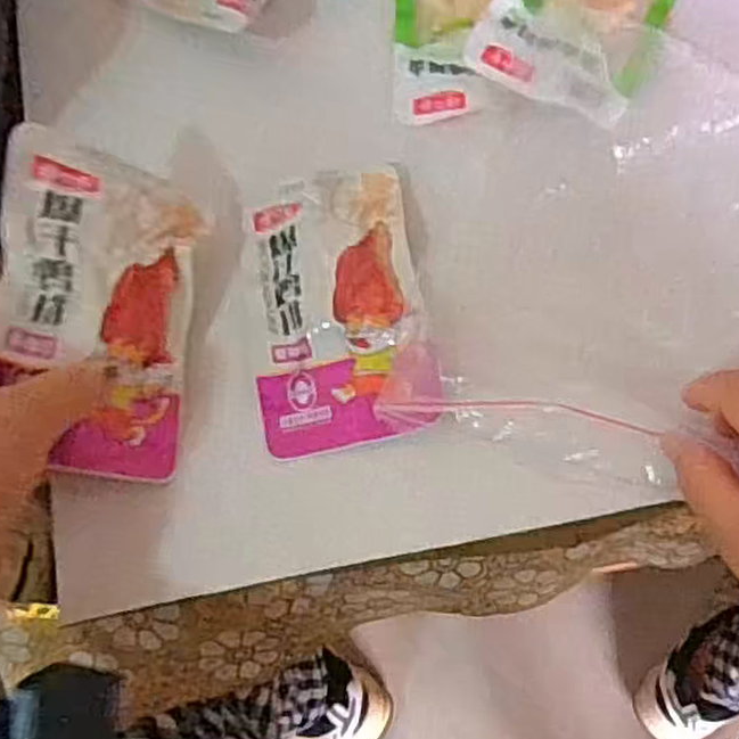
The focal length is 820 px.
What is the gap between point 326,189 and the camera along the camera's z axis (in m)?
0.416

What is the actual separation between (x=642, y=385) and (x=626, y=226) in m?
0.077

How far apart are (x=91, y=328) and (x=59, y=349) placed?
1.5cm

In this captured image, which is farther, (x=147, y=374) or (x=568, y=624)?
(x=568, y=624)

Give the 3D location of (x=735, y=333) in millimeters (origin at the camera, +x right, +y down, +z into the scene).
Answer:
(163, -17, 356)

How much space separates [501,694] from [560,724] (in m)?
0.068

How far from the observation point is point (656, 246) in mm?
375

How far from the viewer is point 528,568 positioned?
1.227 ft

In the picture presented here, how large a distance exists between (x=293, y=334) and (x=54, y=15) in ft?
0.756

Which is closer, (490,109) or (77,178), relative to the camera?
(77,178)

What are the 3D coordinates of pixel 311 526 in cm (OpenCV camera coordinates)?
(-2.4, 6.8, 35.4)

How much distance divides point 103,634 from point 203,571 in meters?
0.073

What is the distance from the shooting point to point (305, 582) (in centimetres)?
37.7

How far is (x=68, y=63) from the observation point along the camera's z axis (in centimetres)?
48.1

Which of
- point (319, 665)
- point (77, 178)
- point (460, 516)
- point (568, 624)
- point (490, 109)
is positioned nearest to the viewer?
point (460, 516)

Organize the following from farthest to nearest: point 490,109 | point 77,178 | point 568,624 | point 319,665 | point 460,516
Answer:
1. point 568,624
2. point 319,665
3. point 490,109
4. point 77,178
5. point 460,516

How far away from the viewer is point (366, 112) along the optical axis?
43.9 cm

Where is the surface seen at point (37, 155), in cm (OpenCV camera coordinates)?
(-13.3, -8.4, 38.5)

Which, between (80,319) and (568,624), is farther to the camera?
(568,624)

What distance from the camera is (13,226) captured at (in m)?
0.372

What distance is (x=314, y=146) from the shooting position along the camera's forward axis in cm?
43.2

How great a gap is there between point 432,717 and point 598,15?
2.104 ft

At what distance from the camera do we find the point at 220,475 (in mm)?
369
